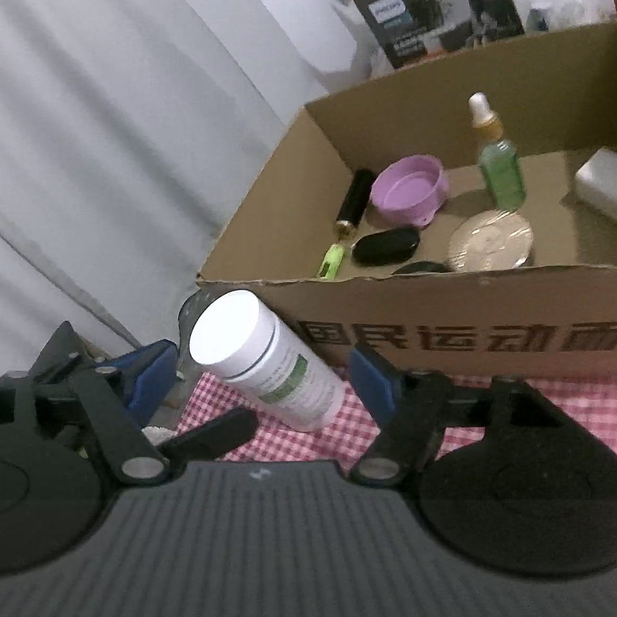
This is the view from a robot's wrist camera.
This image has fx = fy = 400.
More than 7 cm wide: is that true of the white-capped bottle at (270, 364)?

nope

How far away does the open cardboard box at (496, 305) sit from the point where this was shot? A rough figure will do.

16 cm

